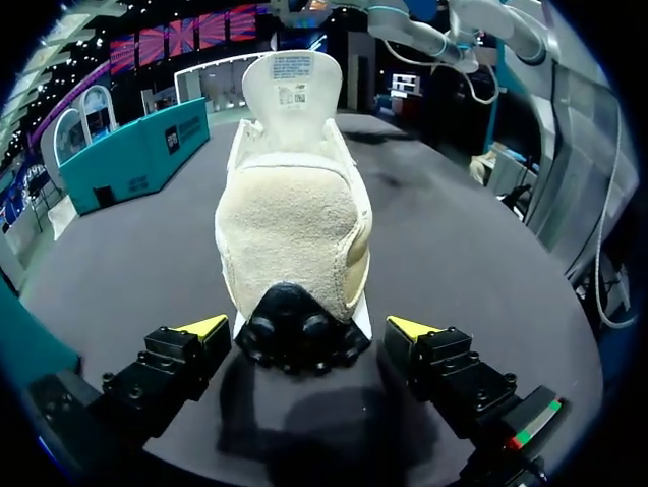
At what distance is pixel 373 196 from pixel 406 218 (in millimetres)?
58

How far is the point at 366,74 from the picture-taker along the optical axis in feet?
13.167

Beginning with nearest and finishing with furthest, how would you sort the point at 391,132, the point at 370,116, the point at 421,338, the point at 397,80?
the point at 421,338 → the point at 391,132 → the point at 370,116 → the point at 397,80

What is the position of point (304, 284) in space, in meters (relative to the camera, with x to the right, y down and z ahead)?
(-0.007, 0.015, 0.078)

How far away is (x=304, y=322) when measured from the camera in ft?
0.265

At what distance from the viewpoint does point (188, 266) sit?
0.180m

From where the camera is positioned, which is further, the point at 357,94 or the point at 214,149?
the point at 357,94

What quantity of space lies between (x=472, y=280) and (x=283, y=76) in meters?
0.243

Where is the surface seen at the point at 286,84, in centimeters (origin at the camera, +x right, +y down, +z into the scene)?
(-2.8, -12.2, 13.1)

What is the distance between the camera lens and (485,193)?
0.315m

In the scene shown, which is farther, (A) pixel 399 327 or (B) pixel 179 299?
(B) pixel 179 299

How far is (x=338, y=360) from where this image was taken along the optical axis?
4.74 inches

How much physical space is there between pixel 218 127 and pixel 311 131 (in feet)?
2.378

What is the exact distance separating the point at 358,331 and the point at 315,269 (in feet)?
0.217

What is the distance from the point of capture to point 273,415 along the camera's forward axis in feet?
0.316

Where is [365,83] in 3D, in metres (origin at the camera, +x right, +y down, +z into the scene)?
(1.062, -3.942, 4.166)

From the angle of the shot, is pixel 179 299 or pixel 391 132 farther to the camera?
pixel 391 132

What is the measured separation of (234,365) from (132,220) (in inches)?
11.48

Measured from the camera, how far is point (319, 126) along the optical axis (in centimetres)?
16.0

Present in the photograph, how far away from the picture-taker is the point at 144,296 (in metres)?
0.148

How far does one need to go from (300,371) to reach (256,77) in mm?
208

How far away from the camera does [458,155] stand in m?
2.790

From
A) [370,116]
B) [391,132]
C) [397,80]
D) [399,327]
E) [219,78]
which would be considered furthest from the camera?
[219,78]
